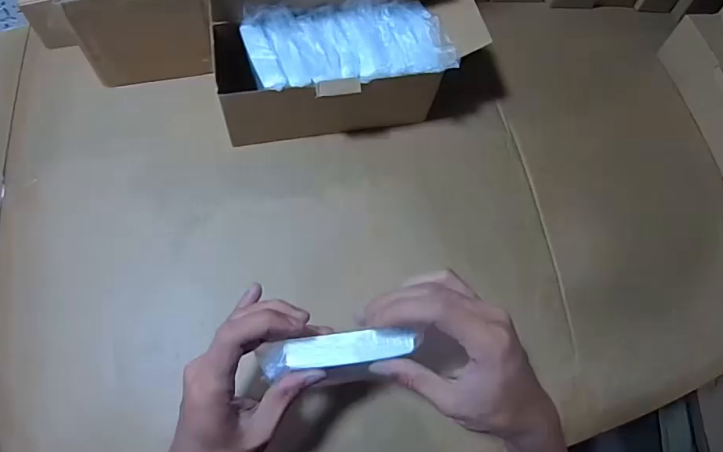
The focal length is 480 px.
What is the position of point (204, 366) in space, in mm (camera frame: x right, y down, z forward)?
(-95, 88, 278)

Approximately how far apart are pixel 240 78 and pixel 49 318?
12.39 inches

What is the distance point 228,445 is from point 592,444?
3.950 ft

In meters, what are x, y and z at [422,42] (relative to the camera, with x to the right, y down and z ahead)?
(0.063, -0.174, 0.439)

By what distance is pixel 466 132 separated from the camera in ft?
1.746

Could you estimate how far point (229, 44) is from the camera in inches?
17.61

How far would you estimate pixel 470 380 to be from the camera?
0.293 metres

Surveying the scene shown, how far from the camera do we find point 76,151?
47.3 centimetres

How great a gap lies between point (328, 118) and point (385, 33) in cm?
10.6

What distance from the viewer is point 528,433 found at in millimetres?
298

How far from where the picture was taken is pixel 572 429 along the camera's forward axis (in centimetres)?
42.5

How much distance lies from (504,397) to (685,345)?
0.362m

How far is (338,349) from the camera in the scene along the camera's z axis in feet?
1.012

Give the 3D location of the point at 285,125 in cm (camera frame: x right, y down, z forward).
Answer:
(-7.6, -10.2, 47.7)

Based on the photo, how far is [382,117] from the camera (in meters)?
0.499

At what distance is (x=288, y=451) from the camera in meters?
0.392

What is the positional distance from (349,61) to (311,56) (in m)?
0.035
